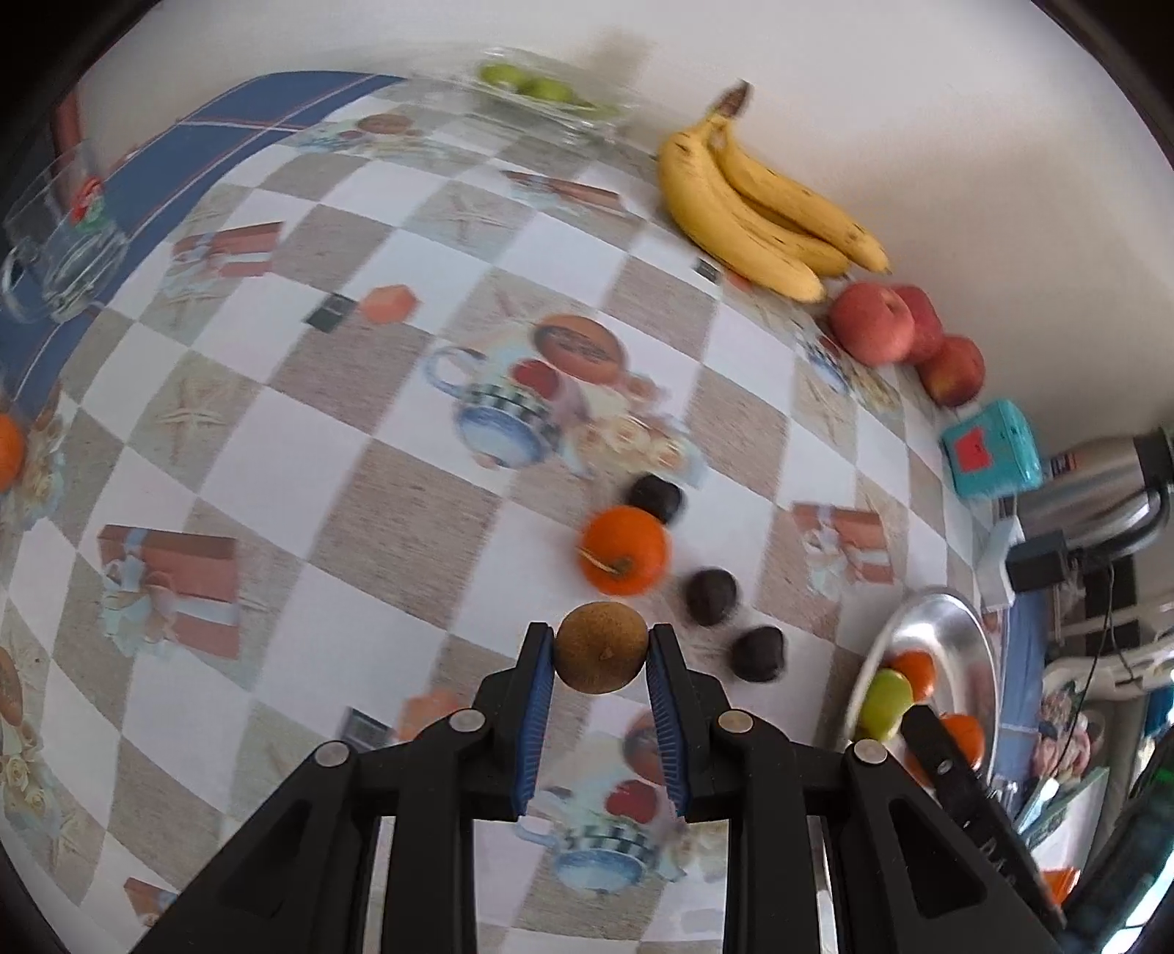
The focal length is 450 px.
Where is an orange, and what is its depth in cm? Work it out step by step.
Pixel: (625, 541)
Edge pixels: (579, 550), (669, 550)
Size in pixels = 669 − 579 = 90 px
Physical size ≈ 3.5 cm
Depth = focal length × physical size ÷ size in pixels = 450 × 3.5 ÷ 90 = 17.5 cm
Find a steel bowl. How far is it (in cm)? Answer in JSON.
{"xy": [935, 621], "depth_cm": 24.7}
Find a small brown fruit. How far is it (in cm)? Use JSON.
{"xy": [601, 641], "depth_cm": 11.0}
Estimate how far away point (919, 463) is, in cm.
31.0
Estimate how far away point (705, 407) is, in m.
0.239
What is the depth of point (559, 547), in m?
0.194
